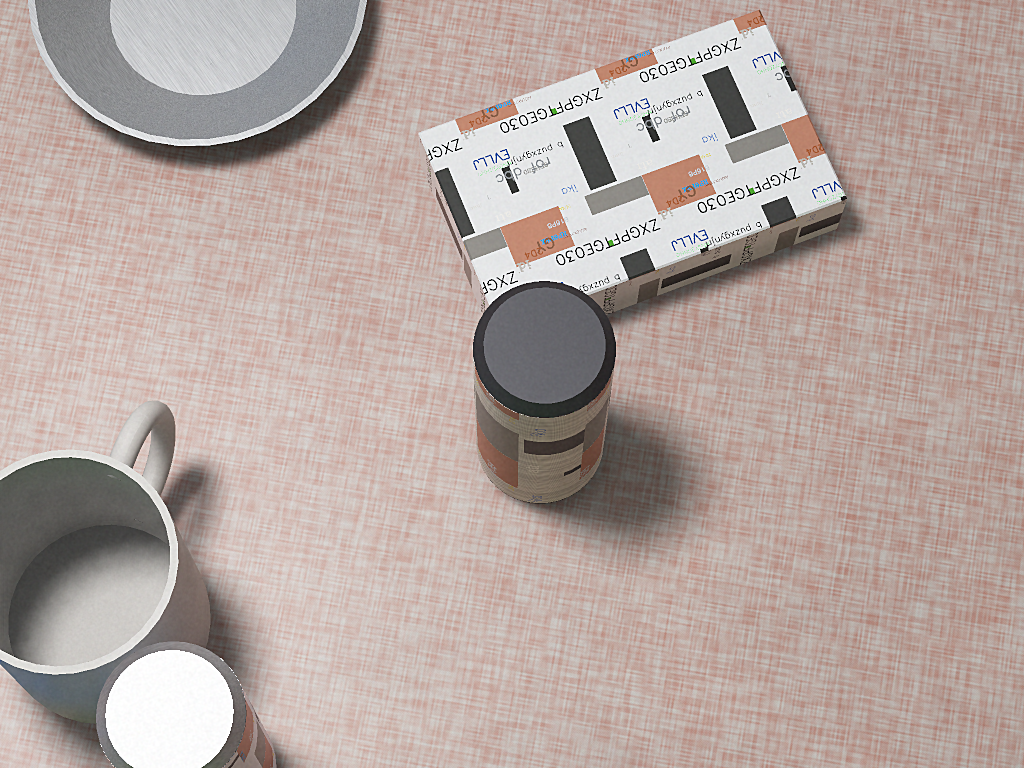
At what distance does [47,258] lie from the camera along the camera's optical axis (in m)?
1.088

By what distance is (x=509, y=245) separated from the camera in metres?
1.051

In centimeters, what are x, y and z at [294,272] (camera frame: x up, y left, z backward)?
(4.8, 9.3, -108.6)

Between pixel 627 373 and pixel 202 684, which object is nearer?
pixel 202 684

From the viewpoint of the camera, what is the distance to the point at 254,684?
1.033 m

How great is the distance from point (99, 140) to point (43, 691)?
26.0 centimetres

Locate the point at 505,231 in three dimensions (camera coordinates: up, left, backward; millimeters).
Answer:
(63, 3, -1053)

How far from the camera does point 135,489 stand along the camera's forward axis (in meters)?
0.967

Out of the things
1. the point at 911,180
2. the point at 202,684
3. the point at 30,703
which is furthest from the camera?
the point at 911,180

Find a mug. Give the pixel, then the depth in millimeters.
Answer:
(93, 565), 1044 millimeters

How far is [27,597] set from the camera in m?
1.040

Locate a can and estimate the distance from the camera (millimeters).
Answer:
(542, 390), 931 millimeters

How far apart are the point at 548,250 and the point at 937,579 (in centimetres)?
21.0

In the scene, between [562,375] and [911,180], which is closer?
[562,375]

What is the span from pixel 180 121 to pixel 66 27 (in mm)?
67

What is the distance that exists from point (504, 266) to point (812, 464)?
0.502 feet

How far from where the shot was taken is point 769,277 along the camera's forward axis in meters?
1.086

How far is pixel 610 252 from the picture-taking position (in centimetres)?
105.0

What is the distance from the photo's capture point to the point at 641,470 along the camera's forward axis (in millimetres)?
1061
